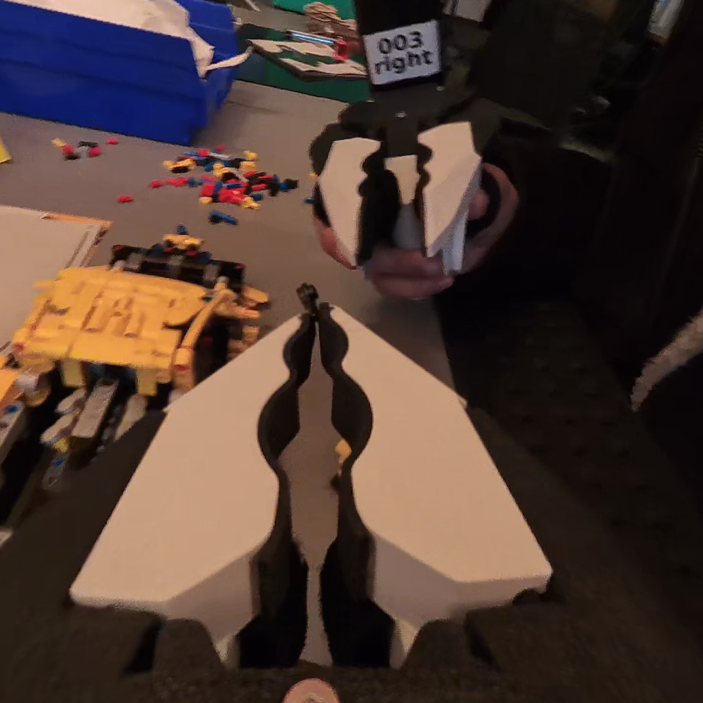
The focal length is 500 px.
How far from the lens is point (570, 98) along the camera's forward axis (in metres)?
1.10

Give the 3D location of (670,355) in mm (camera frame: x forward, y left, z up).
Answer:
(298, -179, -3)

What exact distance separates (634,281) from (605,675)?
0.34m

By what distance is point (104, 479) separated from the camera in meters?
0.08

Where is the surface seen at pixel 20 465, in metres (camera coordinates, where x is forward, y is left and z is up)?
(0.203, 0.141, -0.049)

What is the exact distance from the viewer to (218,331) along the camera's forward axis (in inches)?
11.29

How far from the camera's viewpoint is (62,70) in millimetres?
473

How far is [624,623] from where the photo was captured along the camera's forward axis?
0.205ft

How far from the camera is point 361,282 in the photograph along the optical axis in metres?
0.40

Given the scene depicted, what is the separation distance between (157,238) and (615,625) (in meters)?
0.39

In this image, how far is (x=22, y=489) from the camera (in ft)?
0.66

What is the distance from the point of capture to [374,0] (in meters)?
0.26

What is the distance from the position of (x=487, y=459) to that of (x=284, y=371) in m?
0.04

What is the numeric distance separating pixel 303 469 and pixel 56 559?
19.5 cm

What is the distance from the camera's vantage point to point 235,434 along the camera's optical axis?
0.290 ft

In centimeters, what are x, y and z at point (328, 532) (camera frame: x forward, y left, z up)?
(23.4, 1.2, -8.6)
